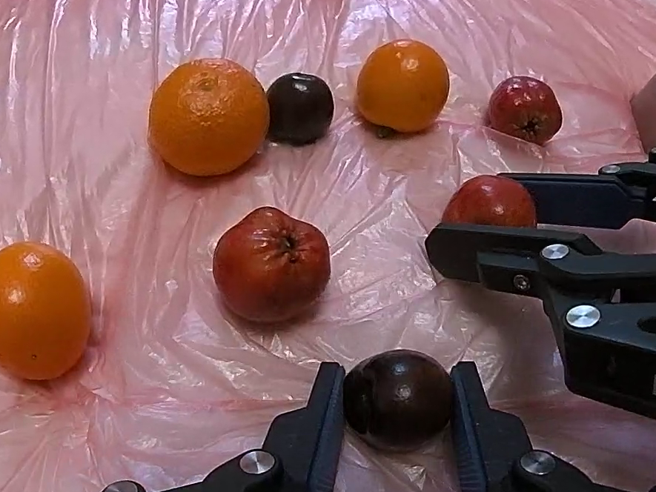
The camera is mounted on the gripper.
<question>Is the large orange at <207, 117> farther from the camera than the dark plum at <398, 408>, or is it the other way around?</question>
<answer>The large orange</answer>
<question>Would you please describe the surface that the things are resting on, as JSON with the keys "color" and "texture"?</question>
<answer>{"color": "pink", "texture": "shiny and wrinkled"}</answer>
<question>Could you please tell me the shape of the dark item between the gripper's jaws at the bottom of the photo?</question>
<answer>It is roundish, like a slightly flattened ball.</answer>
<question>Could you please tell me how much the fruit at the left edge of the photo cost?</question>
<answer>Sorry, the photo can't show its price.</answer>
